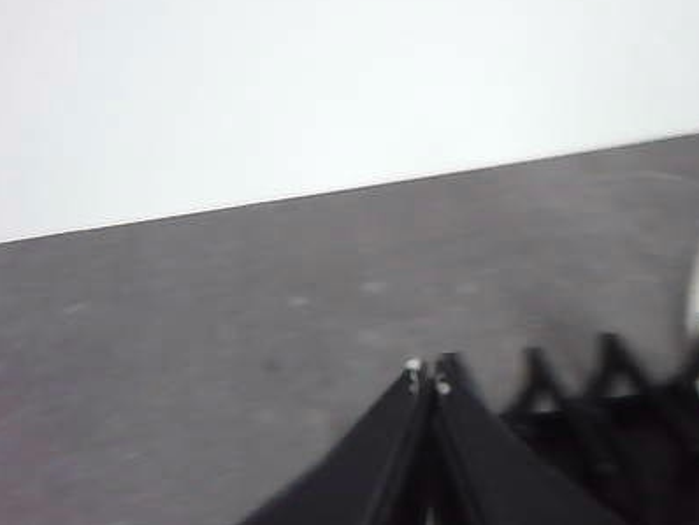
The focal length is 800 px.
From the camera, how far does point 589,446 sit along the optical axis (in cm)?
42.9

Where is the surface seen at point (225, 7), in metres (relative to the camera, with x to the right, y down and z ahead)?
(-0.114, -0.236, 0.744)

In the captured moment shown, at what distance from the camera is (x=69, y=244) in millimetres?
804

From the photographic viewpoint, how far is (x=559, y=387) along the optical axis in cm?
44.3

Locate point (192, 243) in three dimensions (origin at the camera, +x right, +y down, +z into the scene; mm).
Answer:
(-149, -19, 781)

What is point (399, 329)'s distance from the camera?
62.8 centimetres

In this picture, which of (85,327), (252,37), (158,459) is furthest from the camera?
(252,37)

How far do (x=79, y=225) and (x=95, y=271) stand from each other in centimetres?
9.3

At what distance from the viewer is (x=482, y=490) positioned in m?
0.09

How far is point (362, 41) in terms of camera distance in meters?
0.78

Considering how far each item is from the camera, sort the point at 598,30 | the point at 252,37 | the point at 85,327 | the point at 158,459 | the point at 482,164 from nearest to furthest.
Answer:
the point at 158,459, the point at 85,327, the point at 252,37, the point at 598,30, the point at 482,164

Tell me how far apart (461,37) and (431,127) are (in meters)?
0.10

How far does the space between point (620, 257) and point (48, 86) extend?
53.8cm

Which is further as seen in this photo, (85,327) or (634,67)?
(634,67)

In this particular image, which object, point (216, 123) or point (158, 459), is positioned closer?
point (158, 459)

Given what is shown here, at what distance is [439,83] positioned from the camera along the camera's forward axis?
81.9 cm

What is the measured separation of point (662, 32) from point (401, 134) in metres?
0.30

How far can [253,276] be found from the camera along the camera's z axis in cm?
71.8

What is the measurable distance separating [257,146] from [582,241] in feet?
1.11

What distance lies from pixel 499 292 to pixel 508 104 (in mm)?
275

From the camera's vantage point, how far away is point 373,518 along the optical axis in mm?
84

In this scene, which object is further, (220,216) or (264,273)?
(220,216)

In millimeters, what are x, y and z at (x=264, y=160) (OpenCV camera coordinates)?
(-87, -105, 830)
